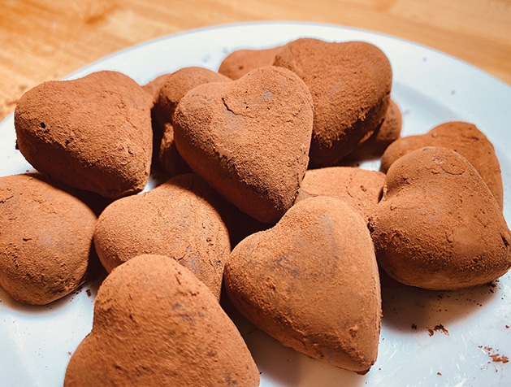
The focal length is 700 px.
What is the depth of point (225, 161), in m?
0.144
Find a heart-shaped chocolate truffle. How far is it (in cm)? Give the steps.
Location: (312, 284)
Opposite edges: (273, 227), (369, 367)
Apparent span = √((369 − 273)² + (367 − 227)²) = 170 px
Physical span ≈ 3.2 cm
Depth = focal length × physical span / apparent span = 700 × 3.2 / 170 = 13.2 cm
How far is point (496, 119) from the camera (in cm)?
18.3
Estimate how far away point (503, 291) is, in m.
0.151
